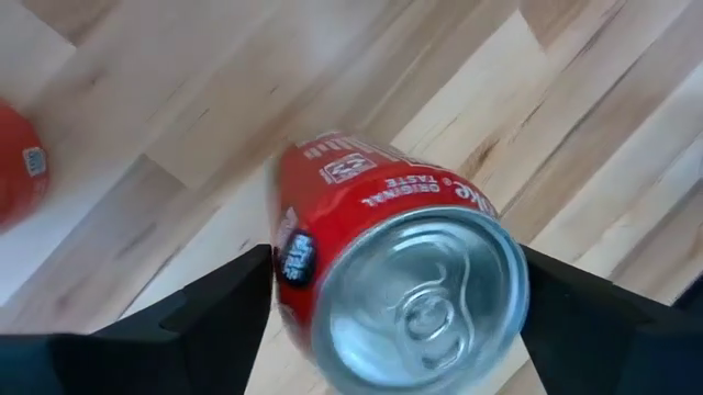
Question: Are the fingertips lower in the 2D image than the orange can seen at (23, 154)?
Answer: Yes.

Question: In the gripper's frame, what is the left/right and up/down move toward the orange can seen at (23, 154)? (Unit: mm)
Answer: Left 137 mm and up 26 mm.

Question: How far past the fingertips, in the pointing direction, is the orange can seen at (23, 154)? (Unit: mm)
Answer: 35 mm.

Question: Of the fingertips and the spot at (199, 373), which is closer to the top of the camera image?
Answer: The fingertips.

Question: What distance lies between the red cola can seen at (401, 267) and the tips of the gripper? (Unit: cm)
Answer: 2.9 cm.

